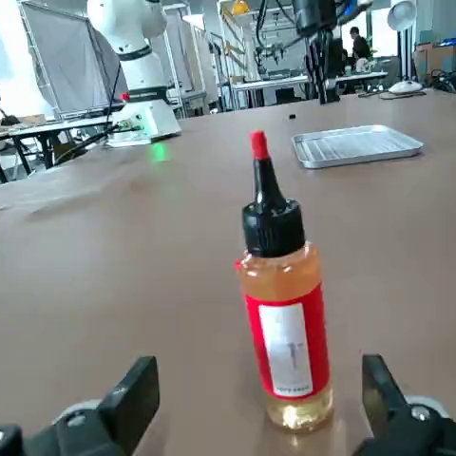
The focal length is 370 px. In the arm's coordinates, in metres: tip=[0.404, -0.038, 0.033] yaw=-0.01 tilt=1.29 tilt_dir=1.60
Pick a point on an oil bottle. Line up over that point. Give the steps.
Oil bottle: at (282, 323)
Where the gripper would land: (263, 358)
Gap right in the picture ~ 0.011 m
Gap up in the picture ~ -0.008 m (measured parallel to the ground, though from here the point appears above the landing spot)
Picture right, in the arm's axes = (cos(yaw), sin(yaw)) = (cos(-0.01), sin(-0.01)) = (1.000, -0.010)
Picture up, in the arm's axes = (-sin(yaw), cos(yaw)) = (0.010, 1.000)
Move = gap right * picture right + gap up * picture up = 0.011 * (1.000, -0.010) + (-0.008) * (0.010, 1.000) = (0.011, -0.008) m
Goal = tip + move = (0.404, -0.038) + (0.011, -0.008) = (0.415, -0.046) m
Length of the move = sqrt(0.011**2 + (-0.008)**2) = 0.014 m
Lined up before moving (within 0.02 m)? 0.014 < 0.02, so yes
